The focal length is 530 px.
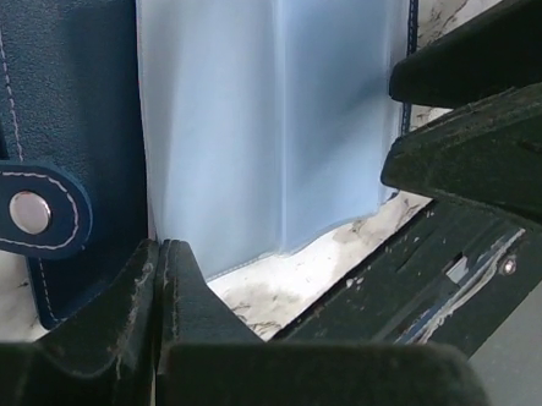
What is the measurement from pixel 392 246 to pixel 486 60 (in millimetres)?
102

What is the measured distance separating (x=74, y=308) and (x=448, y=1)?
19.1cm

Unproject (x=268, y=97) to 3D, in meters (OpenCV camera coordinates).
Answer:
(-0.001, -0.034, 0.169)

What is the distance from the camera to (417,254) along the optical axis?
277 mm

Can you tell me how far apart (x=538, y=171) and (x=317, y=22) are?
79 mm

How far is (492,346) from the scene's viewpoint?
0.362 metres

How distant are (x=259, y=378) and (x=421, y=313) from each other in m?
0.278

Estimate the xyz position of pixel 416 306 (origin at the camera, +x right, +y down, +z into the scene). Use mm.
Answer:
(74, 53, 291)

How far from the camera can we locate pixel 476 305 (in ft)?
1.079

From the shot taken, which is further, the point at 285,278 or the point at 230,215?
the point at 285,278

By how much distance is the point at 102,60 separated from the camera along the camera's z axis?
5.32 inches

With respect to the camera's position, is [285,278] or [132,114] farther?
[285,278]

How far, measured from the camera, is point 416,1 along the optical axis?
21.2 centimetres

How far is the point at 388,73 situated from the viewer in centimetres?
20.6

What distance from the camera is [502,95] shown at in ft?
0.477

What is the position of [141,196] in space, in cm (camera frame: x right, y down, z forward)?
(-3.9, -0.2, 15.5)

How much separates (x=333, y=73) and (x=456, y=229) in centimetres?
14.2

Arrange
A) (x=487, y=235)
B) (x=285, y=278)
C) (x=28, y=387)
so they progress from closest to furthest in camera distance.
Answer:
(x=28, y=387)
(x=285, y=278)
(x=487, y=235)

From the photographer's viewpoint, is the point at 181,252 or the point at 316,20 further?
the point at 316,20

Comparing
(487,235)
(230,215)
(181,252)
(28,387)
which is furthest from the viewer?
(487,235)

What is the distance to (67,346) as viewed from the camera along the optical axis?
7.3cm

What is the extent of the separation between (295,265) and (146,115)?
10.0cm

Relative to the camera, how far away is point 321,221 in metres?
0.205
